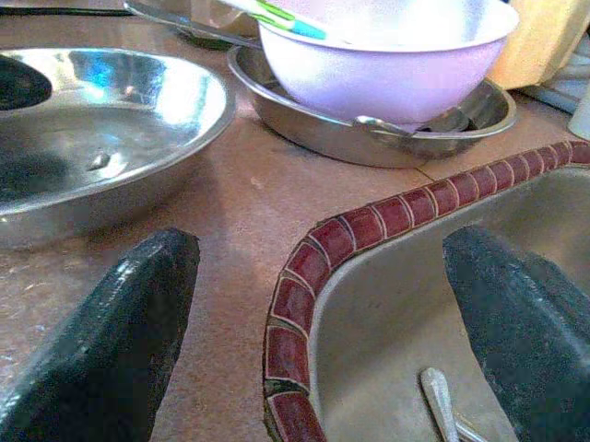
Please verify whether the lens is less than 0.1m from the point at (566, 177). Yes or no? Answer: no
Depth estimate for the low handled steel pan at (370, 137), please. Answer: 0.184m
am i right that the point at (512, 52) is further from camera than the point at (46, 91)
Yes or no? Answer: yes
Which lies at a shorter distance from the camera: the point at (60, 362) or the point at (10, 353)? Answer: the point at (60, 362)
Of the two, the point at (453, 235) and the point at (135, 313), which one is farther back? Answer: the point at (453, 235)
